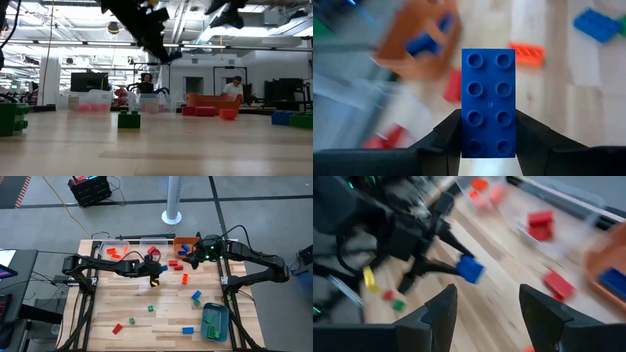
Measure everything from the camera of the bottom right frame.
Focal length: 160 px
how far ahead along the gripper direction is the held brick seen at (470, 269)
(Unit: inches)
~5.2 inches.
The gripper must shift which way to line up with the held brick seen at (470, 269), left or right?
Left.
